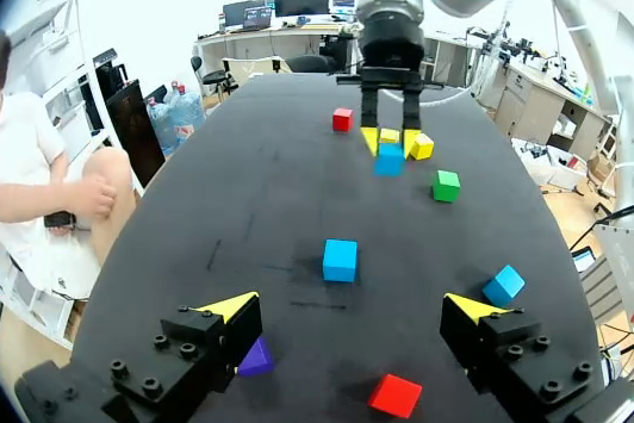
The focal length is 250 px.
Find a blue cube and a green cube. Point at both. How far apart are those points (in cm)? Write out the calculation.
Blue cube: at (340, 259), depth ~ 22.9 cm
Green cube: at (446, 181), depth ~ 31.5 cm
Gap across the image ~ 15.9 cm
Depth gap = 31.5 - 22.9 = 8.6 cm
Total distance = sqrt(gap across the image**2 + depth gap**2) = sqrt(15.9**2 + 8.6**2) = 18.1 cm
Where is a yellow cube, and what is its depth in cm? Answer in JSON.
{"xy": [422, 151], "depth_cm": 38.6}
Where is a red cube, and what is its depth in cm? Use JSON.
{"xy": [395, 396], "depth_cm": 14.5}
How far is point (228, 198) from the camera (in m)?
0.313
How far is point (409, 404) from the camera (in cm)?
14.0
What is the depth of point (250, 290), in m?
0.230
